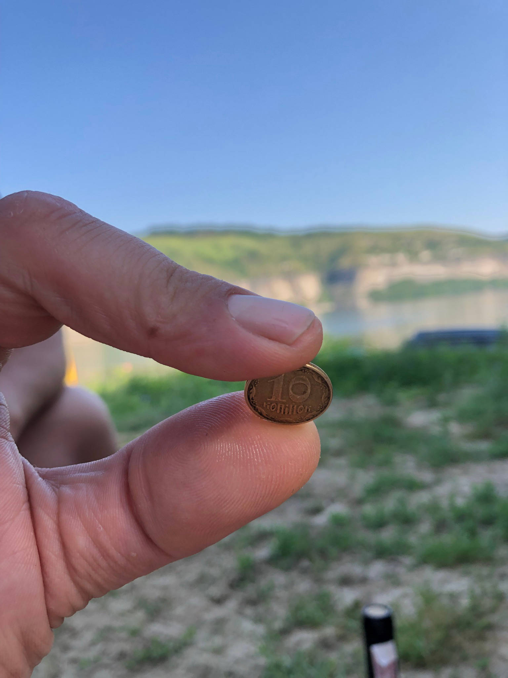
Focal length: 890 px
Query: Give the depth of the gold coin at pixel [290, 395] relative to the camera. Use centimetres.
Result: 16.7 cm
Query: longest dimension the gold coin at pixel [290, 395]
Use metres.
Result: 0.016 m
